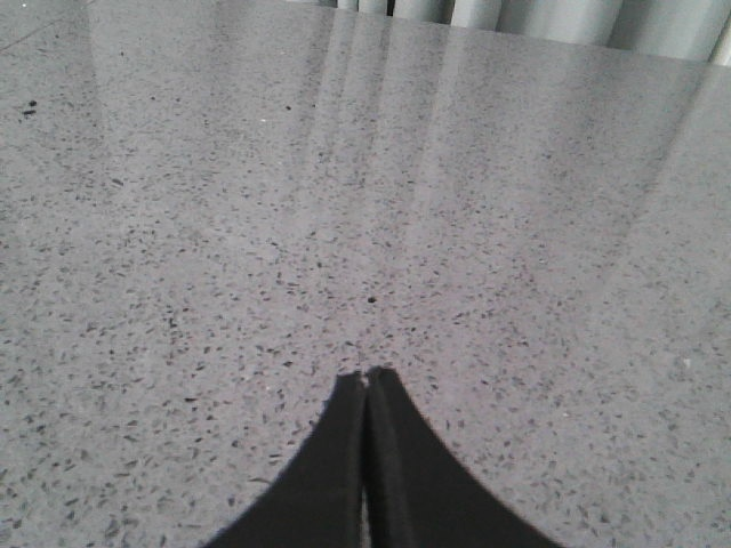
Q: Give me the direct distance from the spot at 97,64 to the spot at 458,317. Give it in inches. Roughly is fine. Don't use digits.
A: Eleven inches.
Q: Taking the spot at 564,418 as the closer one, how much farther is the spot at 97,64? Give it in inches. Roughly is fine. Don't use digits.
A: Seven inches.
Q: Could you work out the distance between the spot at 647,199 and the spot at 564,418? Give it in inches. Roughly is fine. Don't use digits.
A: Seven inches.
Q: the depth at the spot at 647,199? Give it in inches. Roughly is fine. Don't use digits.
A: Twelve inches.
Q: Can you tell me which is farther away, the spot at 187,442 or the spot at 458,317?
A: The spot at 458,317.
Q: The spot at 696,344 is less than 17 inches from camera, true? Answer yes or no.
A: Yes.
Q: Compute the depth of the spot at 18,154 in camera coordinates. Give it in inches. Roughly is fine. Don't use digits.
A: Ten inches.
